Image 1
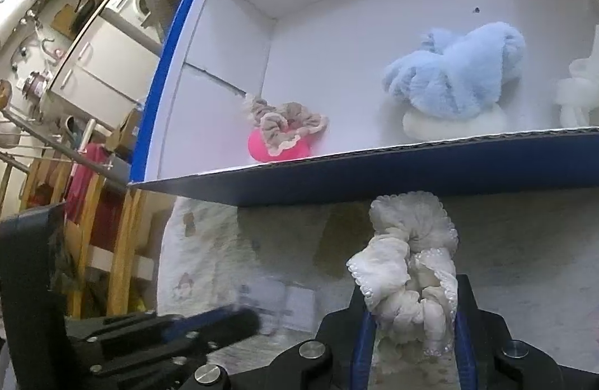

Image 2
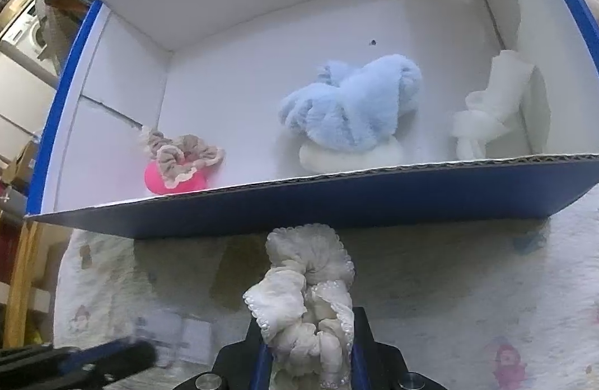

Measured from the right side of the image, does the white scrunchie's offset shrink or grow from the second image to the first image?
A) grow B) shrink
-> B) shrink
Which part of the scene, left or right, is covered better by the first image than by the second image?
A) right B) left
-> B) left
